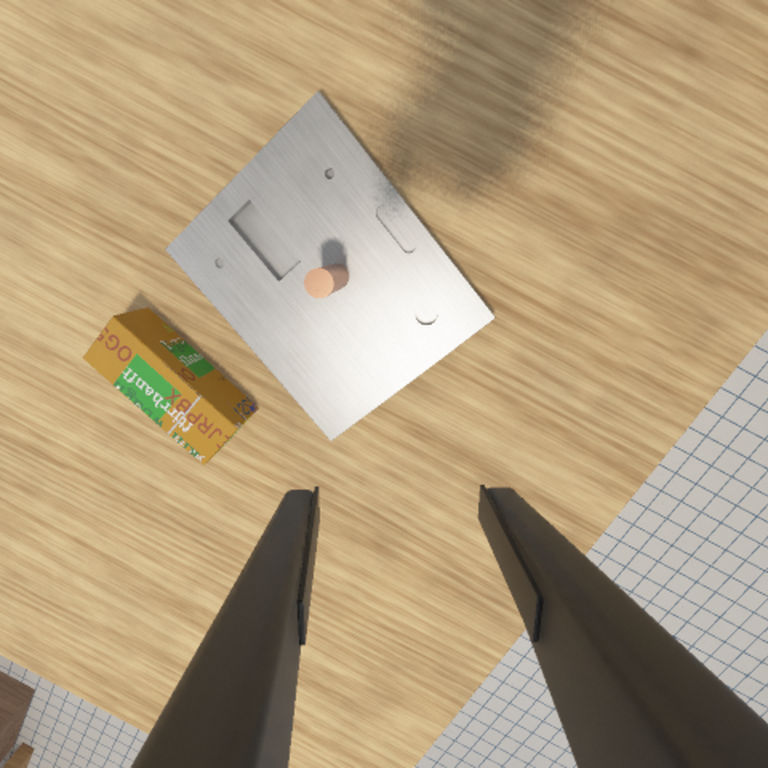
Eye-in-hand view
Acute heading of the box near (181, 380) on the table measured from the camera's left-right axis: 43°
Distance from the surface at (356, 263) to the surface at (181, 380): 16 centimeters
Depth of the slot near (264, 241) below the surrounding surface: 1 centimeter
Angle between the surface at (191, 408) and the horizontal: 0°
